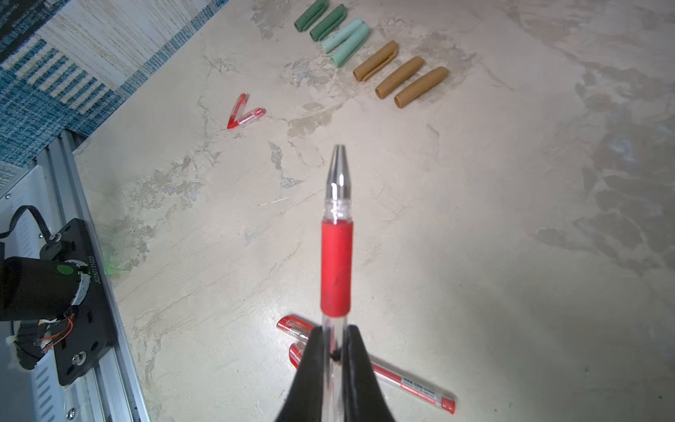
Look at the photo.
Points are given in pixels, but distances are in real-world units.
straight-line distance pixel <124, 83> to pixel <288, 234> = 19.2 inches
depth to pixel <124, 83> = 18.3 inches
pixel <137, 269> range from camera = 11.6 inches
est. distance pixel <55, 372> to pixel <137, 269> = 5.3 inches
